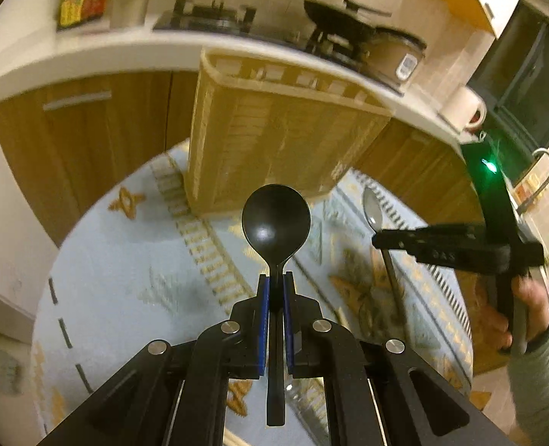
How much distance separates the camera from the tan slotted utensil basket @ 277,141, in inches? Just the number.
7
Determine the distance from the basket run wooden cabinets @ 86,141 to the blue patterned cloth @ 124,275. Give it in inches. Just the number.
13
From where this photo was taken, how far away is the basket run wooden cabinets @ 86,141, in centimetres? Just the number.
32
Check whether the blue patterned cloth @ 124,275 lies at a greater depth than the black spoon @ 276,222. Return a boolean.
true
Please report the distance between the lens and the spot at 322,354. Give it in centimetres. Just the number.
7
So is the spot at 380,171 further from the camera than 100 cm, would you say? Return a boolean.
false
